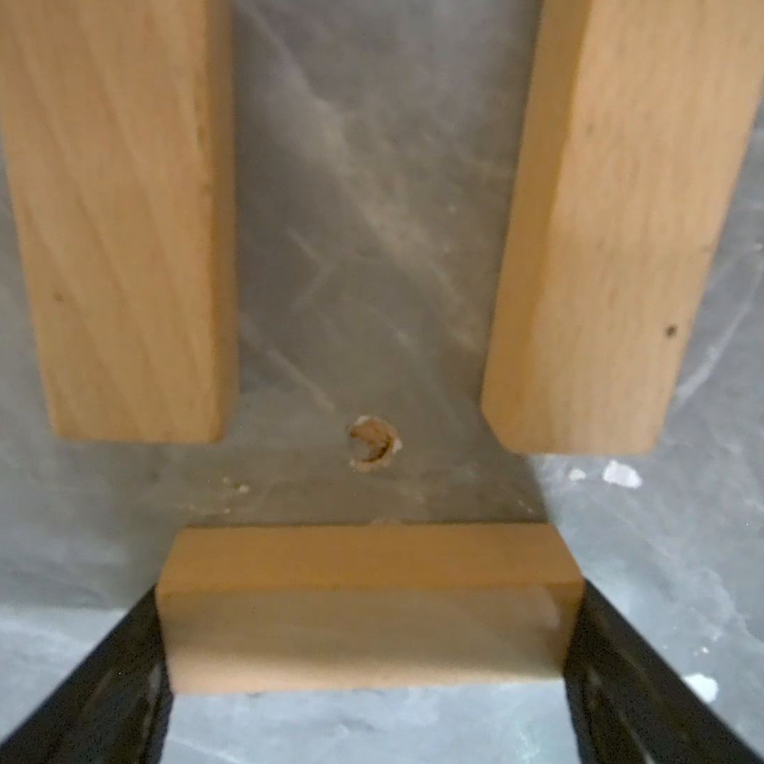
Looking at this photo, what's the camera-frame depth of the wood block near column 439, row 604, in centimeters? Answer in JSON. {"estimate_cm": 8.1}
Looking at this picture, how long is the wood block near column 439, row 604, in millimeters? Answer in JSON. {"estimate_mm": 73}
